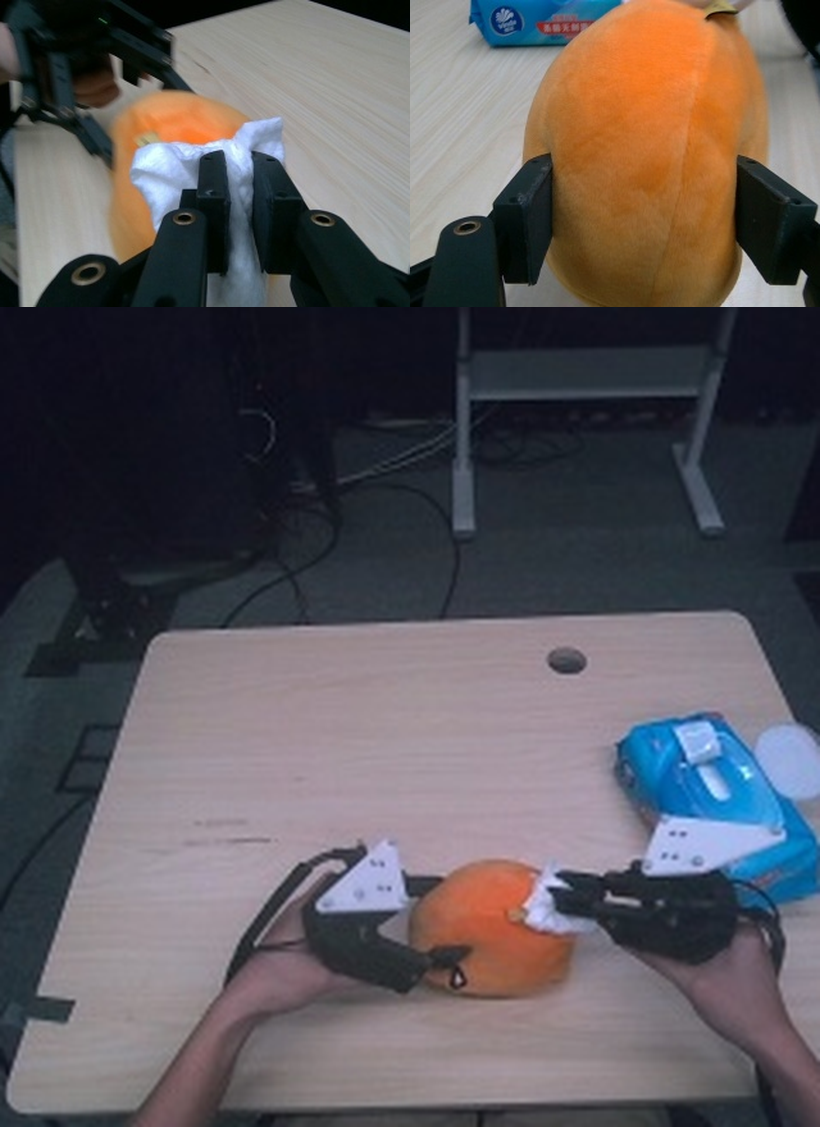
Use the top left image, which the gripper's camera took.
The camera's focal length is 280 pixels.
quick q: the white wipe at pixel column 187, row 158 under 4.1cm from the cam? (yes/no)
no
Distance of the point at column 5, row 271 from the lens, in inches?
Looks like 11.8in.
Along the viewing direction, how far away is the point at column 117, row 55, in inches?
Roughly 8.2in.
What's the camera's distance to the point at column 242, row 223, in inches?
Maybe 3.4in.
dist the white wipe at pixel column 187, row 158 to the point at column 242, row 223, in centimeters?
My estimate is 2.7cm.
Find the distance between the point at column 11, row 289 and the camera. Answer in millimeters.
Roughly 285mm.
